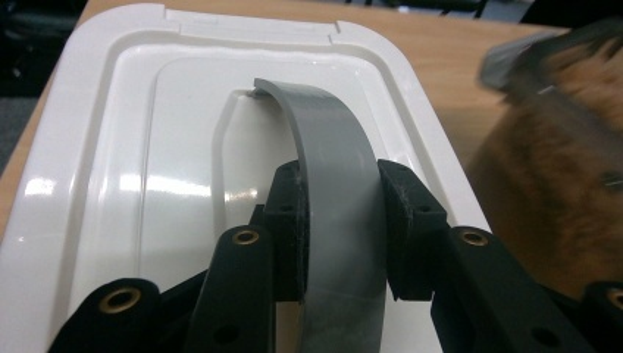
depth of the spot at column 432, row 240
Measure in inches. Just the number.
2.9
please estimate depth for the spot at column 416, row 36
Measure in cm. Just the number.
42.4
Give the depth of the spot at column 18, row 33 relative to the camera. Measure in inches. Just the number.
42.1
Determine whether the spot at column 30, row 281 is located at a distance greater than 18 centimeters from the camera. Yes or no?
No
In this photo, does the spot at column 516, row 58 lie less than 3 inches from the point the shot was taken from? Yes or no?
No
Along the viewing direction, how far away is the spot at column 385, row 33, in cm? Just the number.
41.2
